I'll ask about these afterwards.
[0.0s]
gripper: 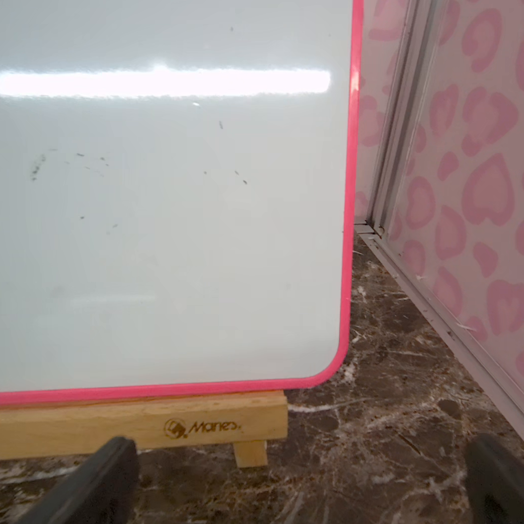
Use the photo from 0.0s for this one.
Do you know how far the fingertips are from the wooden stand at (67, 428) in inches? 5.1 inches
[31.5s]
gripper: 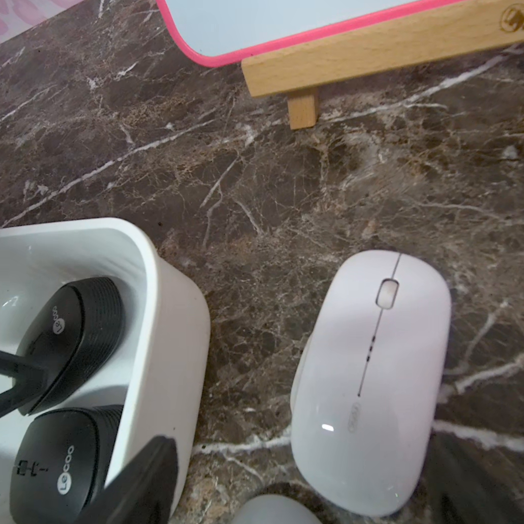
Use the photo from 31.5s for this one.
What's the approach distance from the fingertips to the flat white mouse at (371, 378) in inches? 1.7 inches
